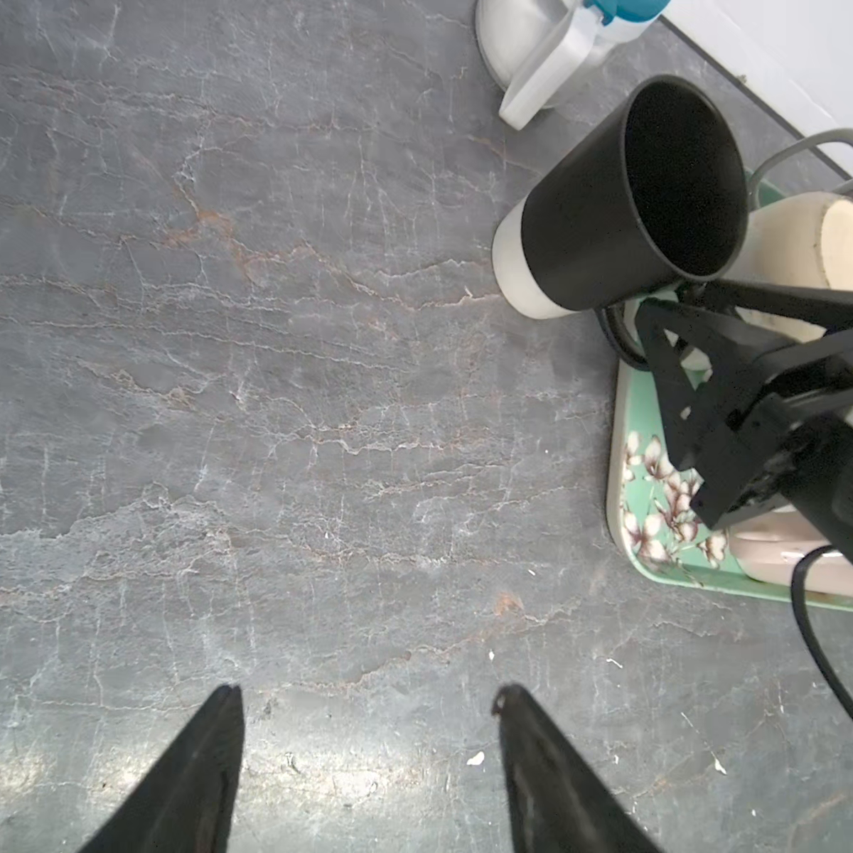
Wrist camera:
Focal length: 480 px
1. How far in the gripper's pointing direction does the dark mug lie beyond the fingertips? Report lengths in inches. Just the number.
6.2
2. Which way should you move, and how far in each direction, so you point directly at the dark mug? Report lengths in inches.
right: 4.5, up: 2.9
